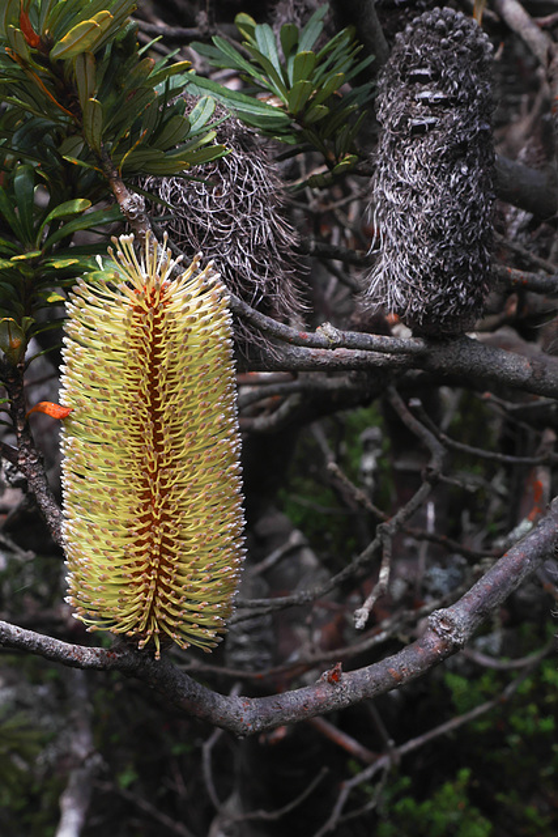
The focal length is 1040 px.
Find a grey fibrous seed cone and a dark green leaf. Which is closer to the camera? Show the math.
Grey fibrous seed cone: pixel (434, 175), depth: about 41.7 cm
Dark green leaf: pixel (25, 199), depth: about 36.6 cm
Comparison: 36.6 < 41.7
Answer: dark green leaf
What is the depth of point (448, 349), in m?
0.45
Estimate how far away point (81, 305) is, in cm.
34.4
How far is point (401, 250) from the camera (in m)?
0.43
